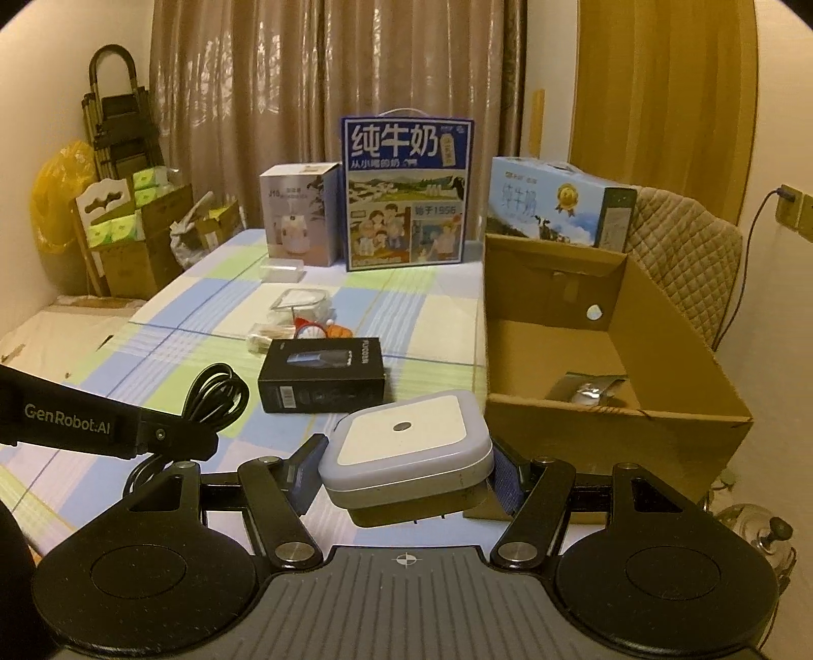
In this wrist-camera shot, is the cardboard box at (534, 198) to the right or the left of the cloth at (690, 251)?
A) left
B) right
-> A
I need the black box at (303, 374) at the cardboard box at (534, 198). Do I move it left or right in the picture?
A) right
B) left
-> A
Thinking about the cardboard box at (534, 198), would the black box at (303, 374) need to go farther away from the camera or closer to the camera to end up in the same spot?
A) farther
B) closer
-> A
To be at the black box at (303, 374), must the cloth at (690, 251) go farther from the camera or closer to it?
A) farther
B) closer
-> B
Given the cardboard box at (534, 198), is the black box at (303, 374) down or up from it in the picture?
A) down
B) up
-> A
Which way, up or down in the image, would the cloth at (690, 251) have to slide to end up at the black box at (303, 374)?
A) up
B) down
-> B
